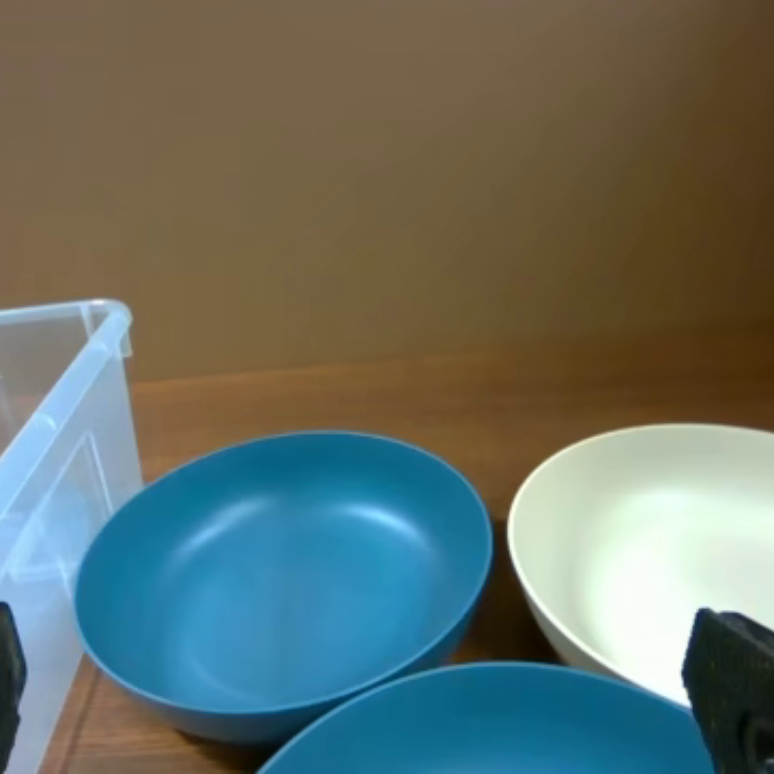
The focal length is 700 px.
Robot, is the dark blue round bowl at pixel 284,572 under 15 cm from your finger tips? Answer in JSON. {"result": false}
